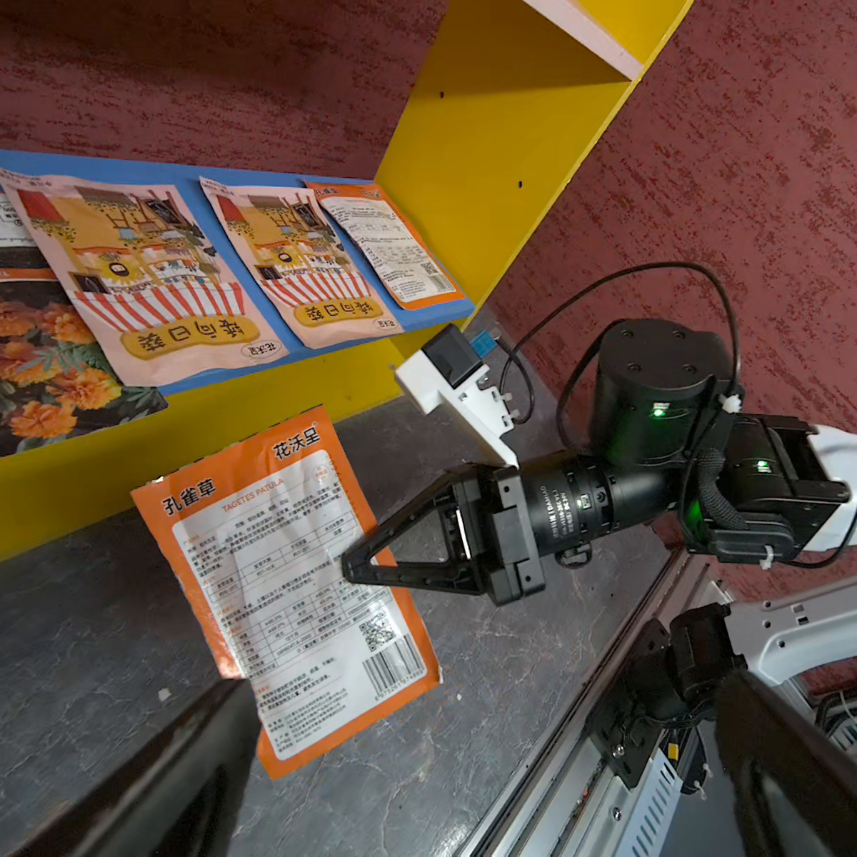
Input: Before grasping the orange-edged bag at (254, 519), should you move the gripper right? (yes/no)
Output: no
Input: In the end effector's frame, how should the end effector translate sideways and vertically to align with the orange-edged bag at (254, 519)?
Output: left: 130 mm and down: 80 mm
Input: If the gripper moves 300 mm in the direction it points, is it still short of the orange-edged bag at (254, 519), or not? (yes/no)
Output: no
